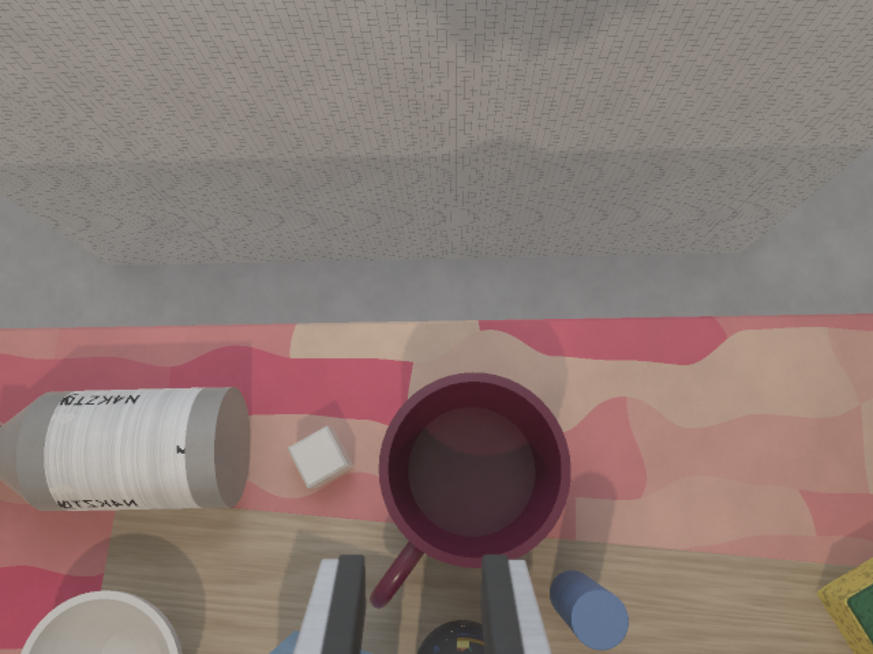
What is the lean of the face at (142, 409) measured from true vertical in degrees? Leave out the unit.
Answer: 55
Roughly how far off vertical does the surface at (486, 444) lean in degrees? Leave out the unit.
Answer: 90
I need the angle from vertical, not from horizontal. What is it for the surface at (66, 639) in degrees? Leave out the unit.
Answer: 30
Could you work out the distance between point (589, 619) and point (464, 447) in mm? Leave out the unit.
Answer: 125
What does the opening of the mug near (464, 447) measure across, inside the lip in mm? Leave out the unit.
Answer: 84
